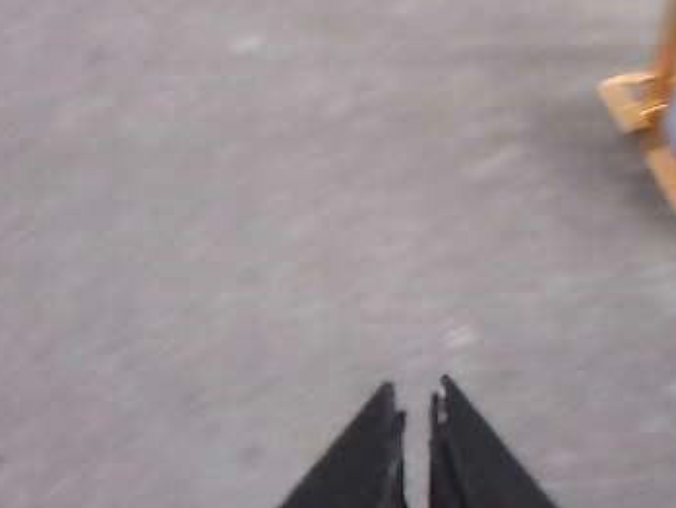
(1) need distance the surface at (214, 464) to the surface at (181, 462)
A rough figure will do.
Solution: Around 10mm
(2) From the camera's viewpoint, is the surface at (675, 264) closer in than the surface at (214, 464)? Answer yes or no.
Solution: No
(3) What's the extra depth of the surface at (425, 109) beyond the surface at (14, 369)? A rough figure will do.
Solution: Around 127mm
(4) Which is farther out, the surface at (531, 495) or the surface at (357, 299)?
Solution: The surface at (357, 299)
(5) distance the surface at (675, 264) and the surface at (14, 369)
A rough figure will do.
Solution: Around 244mm
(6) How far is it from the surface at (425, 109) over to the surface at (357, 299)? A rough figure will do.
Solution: Around 138mm
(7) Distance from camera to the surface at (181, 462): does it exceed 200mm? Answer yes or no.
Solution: Yes
